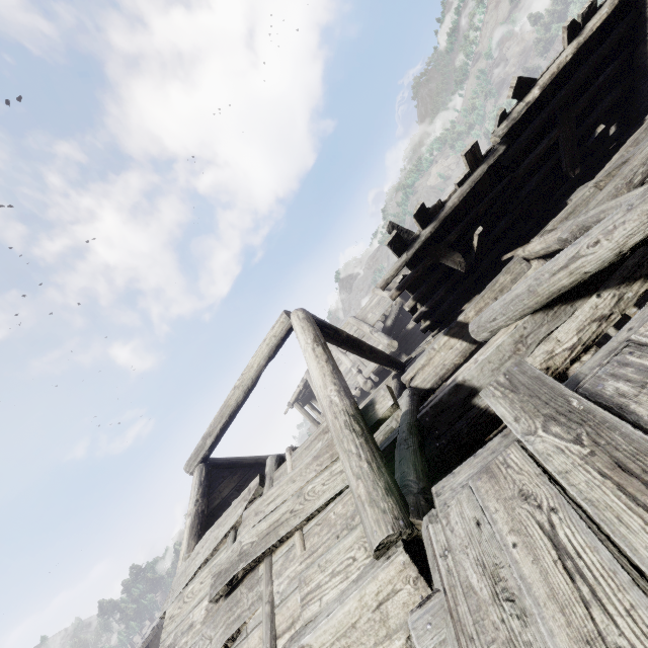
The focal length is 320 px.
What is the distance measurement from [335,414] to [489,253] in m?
7.86

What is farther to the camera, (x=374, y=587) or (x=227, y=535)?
(x=227, y=535)

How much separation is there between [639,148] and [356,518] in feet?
26.5

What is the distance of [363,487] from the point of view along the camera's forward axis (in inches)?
122

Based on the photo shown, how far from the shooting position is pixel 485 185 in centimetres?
766

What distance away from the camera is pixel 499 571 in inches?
73.0

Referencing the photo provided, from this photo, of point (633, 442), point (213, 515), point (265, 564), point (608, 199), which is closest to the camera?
point (633, 442)

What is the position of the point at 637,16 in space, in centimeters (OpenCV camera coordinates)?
(644, -632, 666)

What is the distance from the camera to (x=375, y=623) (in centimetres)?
266

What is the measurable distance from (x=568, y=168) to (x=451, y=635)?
396 inches

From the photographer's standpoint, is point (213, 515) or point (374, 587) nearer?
point (374, 587)

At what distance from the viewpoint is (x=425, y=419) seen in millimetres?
4879

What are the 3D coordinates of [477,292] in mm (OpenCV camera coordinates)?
(4768, -991, 10070)

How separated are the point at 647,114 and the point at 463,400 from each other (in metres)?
9.50

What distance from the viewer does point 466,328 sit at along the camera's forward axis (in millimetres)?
8430

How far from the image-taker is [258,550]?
13.1ft

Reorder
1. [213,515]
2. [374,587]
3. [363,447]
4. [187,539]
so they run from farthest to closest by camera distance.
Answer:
[213,515]
[187,539]
[363,447]
[374,587]

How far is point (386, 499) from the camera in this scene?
9.53 feet

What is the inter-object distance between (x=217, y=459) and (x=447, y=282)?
7.95 metres

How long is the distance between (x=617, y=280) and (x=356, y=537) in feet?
14.7

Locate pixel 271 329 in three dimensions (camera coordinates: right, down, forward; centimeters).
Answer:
(-118, 13, 732)

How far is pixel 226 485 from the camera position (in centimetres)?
827
